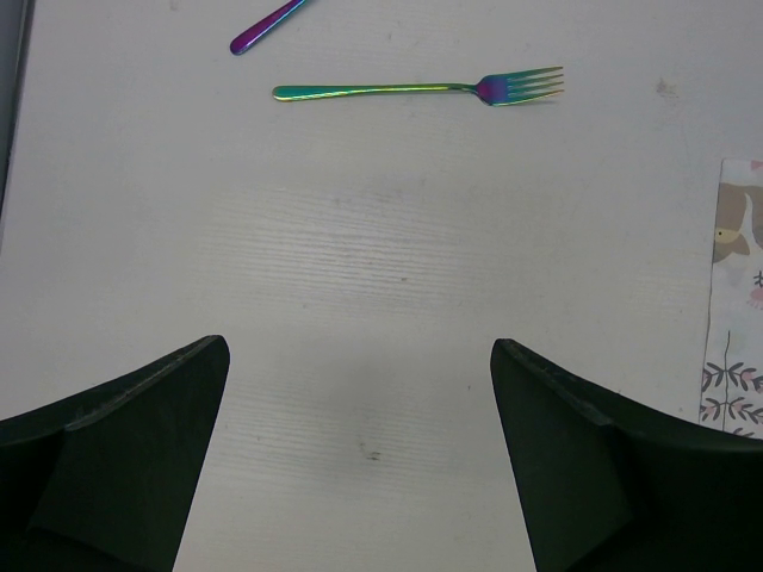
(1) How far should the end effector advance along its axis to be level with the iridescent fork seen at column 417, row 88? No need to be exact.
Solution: 0.26 m
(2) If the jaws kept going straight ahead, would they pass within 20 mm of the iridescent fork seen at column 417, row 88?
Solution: No
